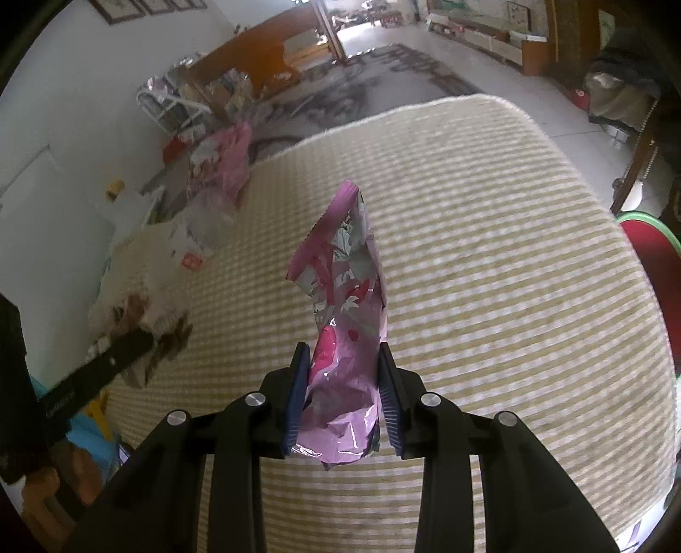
**I want to know how far point <471, 120> is from the camera. Use cm.**
The image puts point <471, 120> at a depth of 22.9 cm.

**I want to know how far point <475, 412> is from the camera. Use cm.**
The image puts point <475, 412> at a depth of 13.7 cm.

**I want to know how far point <437, 186> is from the camera. Use cm.**
The image puts point <437, 186> at a depth of 21.1 cm.

**I want to know how far point <220, 209> is from the camera. Use cm.**
The image puts point <220, 209> at a depth of 26.3 cm.

**I want to know how far point <396, 78> is from the camera. Use cm.**
The image puts point <396, 78> at a depth of 32.6 cm.

**I want to know how far point <307, 407> is from the camera. Use cm.**
The image puts point <307, 407> at a depth of 10.4 cm.

**Work out how far point <437, 186> is from point <475, 412>. Use cm.**
Point <475, 412> lies at a distance from point <437, 186> of about 18.6 cm.

**Give the depth of point <512, 420> relative to the camera. Use cm.**
The estimated depth of point <512, 420> from the camera is 6.0 cm.

